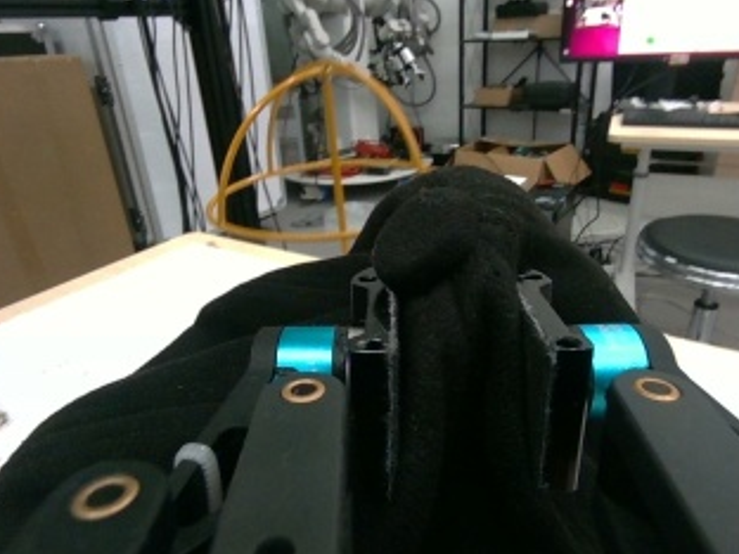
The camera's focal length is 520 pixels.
(1) Looking at this photo, what's the depth of the point at (x=472, y=155), in centimetres?
Solution: 270
(2) Estimate the distance that separates the point at (x=65, y=48) and the point at (x=472, y=155). (Unit: centimetres)
Solution: 183
(3) camera to the point at (x=131, y=43) distance pls
(Unit: centimetres)
Solution: 180
(4) Can you tell if the point at (x=482, y=145) is closer to the camera than the point at (x=65, y=48)? Yes or no?
Solution: No
